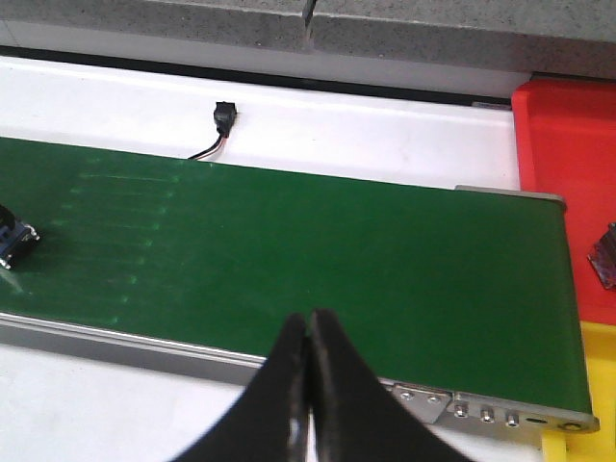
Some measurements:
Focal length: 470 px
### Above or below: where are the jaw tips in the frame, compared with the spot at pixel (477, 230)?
below

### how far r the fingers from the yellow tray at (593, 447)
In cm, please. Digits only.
29.9

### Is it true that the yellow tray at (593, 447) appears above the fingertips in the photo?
no

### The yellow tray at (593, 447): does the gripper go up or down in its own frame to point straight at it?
down

